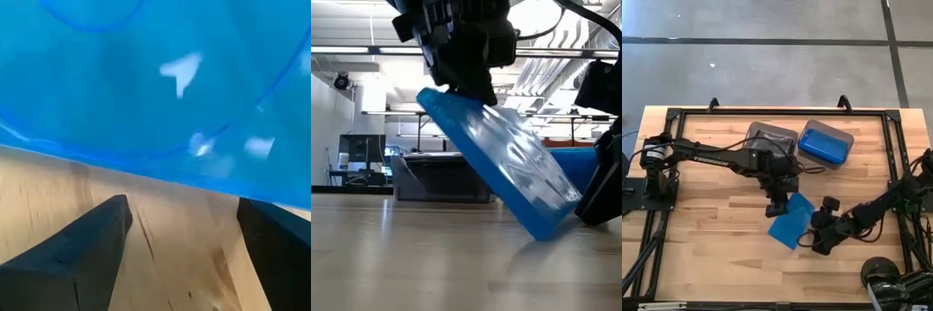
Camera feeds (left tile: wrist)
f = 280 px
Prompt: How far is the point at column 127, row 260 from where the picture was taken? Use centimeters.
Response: 10.1 centimeters

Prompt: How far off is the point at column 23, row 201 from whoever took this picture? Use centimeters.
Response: 10.8 centimeters

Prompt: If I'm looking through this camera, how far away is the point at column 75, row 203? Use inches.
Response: 4.3 inches

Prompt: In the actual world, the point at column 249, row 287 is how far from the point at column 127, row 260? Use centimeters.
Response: 4.5 centimeters

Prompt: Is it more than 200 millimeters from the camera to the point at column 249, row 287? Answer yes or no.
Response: no

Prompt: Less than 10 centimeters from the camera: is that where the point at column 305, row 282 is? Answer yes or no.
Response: yes

